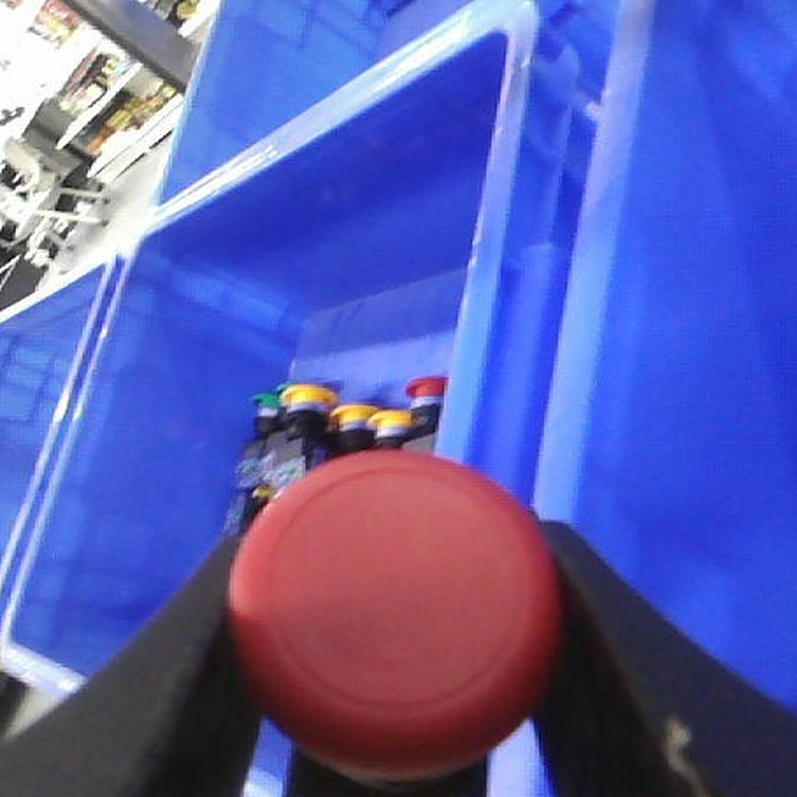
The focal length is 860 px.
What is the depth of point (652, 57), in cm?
29.5
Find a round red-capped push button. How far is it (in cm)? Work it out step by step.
Pixel: (395, 603)
Endpoints: (280, 495), (512, 727)
Apparent span = √((512 - 280)² + (727 - 495)²) = 328 px
Real span ≈ 3.6 cm
Depth = focal length × real span / apparent span = 860 × 3.6 / 328 = 9.4 cm
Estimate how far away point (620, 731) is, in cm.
7.5
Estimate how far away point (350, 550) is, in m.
0.098
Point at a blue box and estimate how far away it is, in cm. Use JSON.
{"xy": [385, 248], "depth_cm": 59.8}
